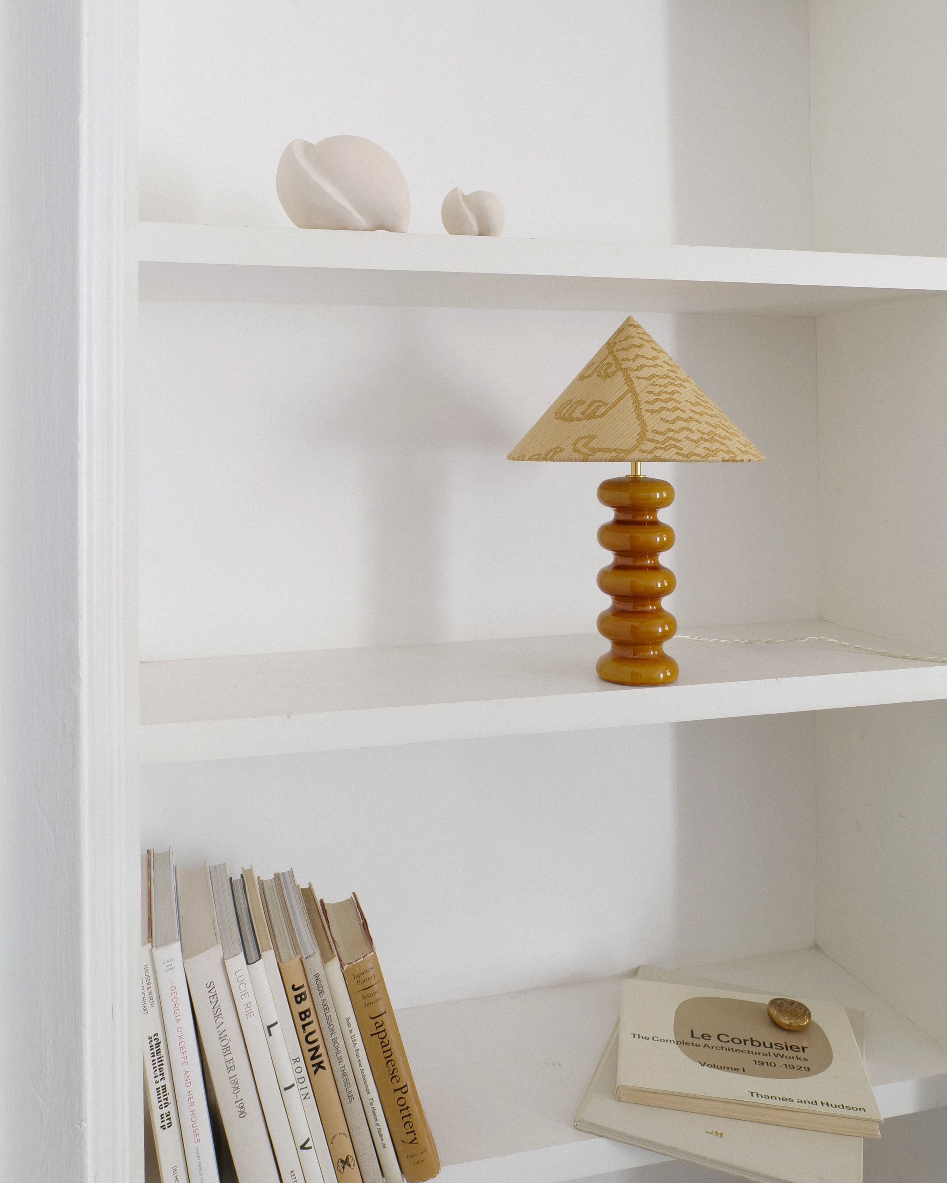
Operator: With the gripper opened to 0.59 m, will the table lamp @ (636, 431) fit between the fingers? Reply YES or NO.
Robot: YES
Operator: bigger one? the le corbusier book @ (741, 1059) vs the smooth abstract ceramic piece @ (342, 186)
Robot: The le corbusier book is physically larger.
Operator: What's the straight distance from the smooth abstract ceramic piece @ (342, 186) over to the table lamp @ (636, 431)?
Robot: About 0.38 m apart.
Operator: Give the true size of the table lamp @ (636, 431) along its longest axis.
Robot: I'd guess 0.38 m.
Operator: What's the distance to the le corbusier book @ (741, 1059) from the camera position?
Robot: Looks like 1.39 m.
Operator: So how far is the patterned beige lampshade @ (633, 412) from the le corbusier book @ (741, 1059)?
Robot: 0.73 m or so.
